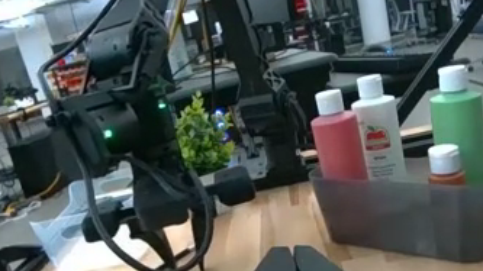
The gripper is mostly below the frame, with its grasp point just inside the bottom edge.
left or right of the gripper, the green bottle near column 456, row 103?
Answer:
right
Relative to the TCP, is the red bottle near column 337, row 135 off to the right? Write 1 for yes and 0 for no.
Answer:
1
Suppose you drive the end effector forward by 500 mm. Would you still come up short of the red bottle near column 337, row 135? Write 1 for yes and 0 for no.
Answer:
0
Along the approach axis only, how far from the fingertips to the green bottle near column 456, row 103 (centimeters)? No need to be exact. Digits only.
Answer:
36
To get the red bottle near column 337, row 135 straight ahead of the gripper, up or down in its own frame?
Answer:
down
